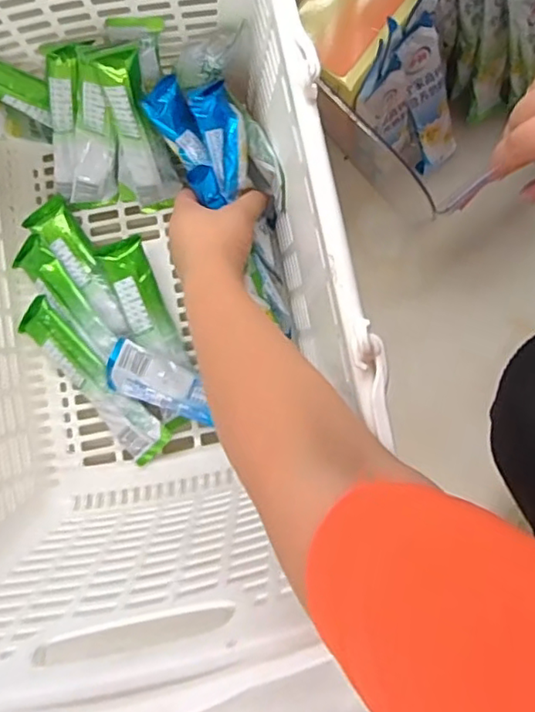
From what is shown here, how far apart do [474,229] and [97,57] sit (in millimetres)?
362

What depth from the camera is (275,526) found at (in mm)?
292

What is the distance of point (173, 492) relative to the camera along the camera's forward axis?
54.1cm

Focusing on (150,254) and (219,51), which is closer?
(219,51)

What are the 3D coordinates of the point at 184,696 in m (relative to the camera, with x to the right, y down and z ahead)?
(-0.039, 0.153, 0.332)

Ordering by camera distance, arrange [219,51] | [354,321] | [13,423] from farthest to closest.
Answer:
[13,423]
[219,51]
[354,321]

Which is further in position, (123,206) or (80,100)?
(123,206)

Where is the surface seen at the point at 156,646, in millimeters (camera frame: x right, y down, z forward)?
(-57, 141, 355)

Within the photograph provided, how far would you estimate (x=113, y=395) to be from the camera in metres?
0.527

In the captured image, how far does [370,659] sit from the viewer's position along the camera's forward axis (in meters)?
0.232

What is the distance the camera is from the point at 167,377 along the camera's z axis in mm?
518

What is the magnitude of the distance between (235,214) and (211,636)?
26.8 cm

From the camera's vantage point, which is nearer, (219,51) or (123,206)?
(219,51)

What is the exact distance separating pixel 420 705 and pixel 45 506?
1.298ft

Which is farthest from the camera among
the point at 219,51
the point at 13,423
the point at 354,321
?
the point at 13,423

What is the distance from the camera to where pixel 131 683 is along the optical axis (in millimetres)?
340

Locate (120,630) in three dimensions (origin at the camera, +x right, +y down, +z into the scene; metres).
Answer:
(-0.080, 0.140, 0.374)

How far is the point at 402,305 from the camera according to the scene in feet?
1.796

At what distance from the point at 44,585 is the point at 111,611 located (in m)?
0.067

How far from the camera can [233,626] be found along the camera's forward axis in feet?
1.149

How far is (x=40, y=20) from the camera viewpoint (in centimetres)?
40.2

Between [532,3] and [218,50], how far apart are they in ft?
0.784

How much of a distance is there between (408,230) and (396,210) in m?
0.021
